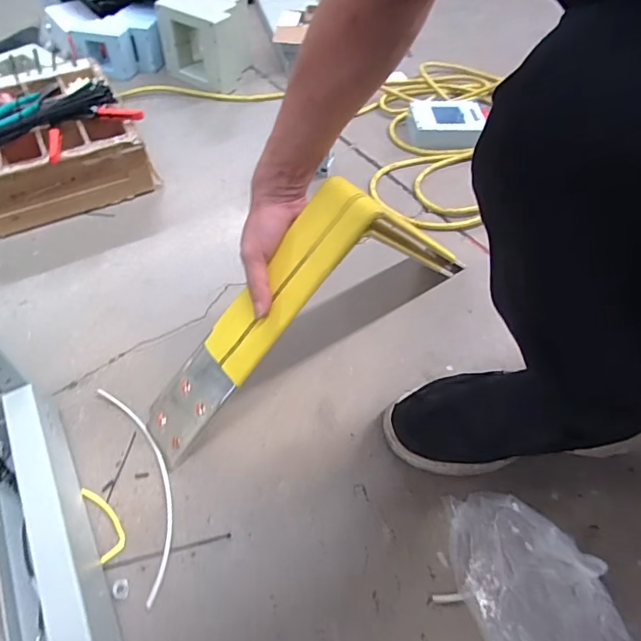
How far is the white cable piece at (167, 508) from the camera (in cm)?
47.7
